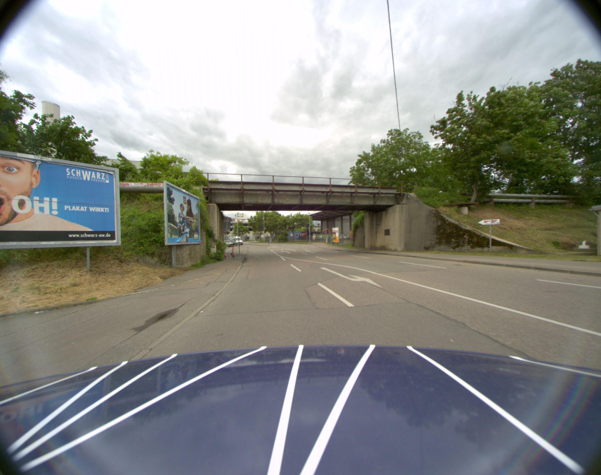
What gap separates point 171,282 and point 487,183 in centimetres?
2307

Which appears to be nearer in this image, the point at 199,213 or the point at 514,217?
the point at 199,213

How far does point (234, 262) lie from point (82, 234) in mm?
9128

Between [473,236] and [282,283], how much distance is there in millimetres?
14569

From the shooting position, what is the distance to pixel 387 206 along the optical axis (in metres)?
20.7

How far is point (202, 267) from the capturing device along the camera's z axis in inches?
491

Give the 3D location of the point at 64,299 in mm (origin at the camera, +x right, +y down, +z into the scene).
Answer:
(-6538, 1639, 5814)

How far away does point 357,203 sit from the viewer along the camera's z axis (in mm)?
19829

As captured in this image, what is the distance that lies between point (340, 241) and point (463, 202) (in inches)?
760

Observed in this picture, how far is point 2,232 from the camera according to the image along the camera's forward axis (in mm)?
6105

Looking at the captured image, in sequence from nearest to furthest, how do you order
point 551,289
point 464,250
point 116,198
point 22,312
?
point 22,312
point 551,289
point 116,198
point 464,250

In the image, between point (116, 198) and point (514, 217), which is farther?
point (514, 217)

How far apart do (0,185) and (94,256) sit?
306cm

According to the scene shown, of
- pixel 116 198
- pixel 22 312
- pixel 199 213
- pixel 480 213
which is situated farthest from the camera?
pixel 480 213

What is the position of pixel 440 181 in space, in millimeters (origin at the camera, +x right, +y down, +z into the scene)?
(19331, -8087, 29376)

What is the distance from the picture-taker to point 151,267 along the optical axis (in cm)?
918

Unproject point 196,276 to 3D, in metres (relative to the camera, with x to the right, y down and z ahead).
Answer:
(-4.94, 1.73, 9.91)

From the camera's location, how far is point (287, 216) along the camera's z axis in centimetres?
6314

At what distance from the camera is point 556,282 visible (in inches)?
278

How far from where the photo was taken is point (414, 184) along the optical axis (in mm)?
30497

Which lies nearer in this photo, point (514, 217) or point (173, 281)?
point (173, 281)

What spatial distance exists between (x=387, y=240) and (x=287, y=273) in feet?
47.9

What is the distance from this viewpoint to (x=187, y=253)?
11.4 metres
